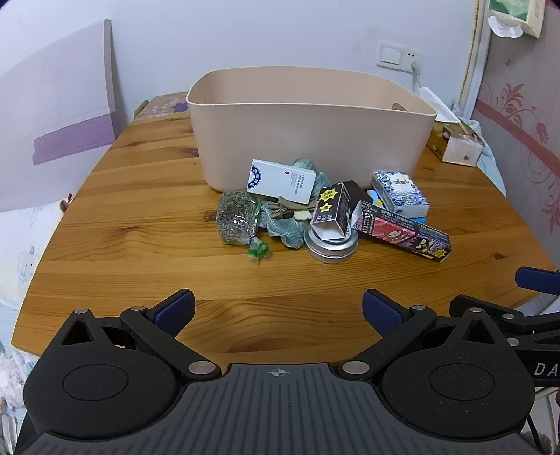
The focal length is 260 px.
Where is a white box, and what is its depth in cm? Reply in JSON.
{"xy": [281, 180], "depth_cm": 23.3}
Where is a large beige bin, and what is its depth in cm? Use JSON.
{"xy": [311, 140], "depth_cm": 24.8}
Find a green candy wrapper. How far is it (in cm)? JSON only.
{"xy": [257, 249], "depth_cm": 22.6}
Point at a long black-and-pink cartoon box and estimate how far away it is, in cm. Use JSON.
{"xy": [403, 235], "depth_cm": 22.9}
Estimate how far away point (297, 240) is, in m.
0.24
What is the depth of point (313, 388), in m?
0.05
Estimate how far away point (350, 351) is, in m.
0.18
